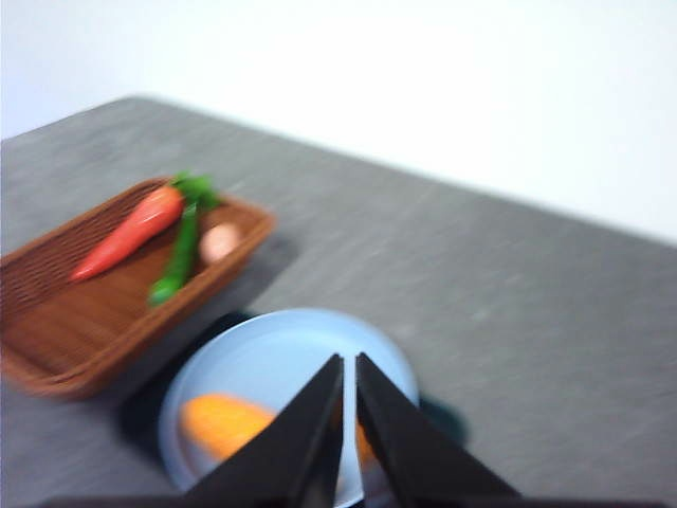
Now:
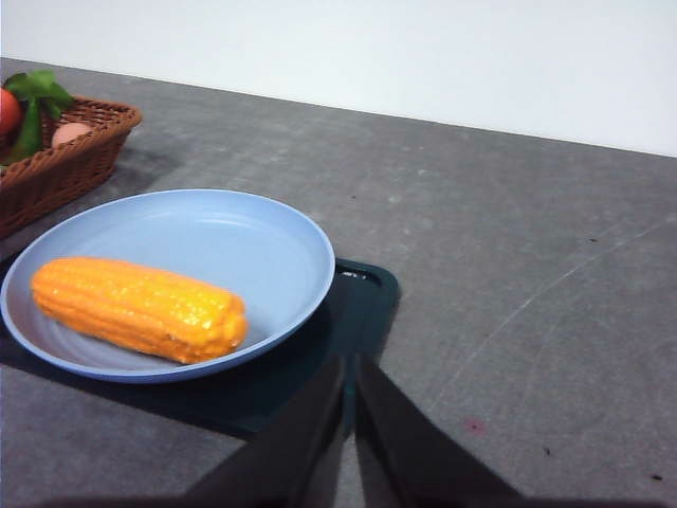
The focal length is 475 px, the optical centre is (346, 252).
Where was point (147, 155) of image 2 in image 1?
[274, 240]
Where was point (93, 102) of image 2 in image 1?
[238, 204]
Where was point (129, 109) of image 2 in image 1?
[262, 220]
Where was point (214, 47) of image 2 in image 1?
[337, 115]
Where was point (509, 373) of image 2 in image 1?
out of view
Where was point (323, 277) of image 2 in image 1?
hidden
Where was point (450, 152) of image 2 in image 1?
[545, 253]
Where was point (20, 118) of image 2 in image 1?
[182, 213]
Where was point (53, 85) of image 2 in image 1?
[208, 190]
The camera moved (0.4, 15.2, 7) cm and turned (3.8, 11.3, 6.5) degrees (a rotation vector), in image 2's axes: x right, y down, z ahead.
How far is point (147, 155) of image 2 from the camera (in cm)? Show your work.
In image 1: (274, 240)
Lens distortion: small
Without the rotation = (274, 240) rotated by (-3.8, -11.3, -6.5) degrees = (175, 286)
Disparity in y = 286 - 155 = 131 px
Pixels from centre = 286 - 252 = 34 px
Depth = (focal length * move down - pixels from centre * move ahead) / disparity = (475 * 15.2 - 34 * 7) / 131 = (7220 - 238) / 131 = 6982 / 131 = 53.3 cm
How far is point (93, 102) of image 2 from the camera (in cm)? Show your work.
In image 1: (238, 204)
Lens distortion: small
Without the rotation = (238, 204) rotated by (-3.8, -11.3, -6.5) degrees = (131, 252)
Disparity in y = 252 - 102 = 150 px
Pixels from centre = 252 - 252 = 0 px
Depth = (focal length * move down - pixels from centre * move ahead) / disparity = (475 * 15.2 - 0 * 7) / 150 = (7220 - 0) / 150 = 7220 / 150 = 48.1 cm
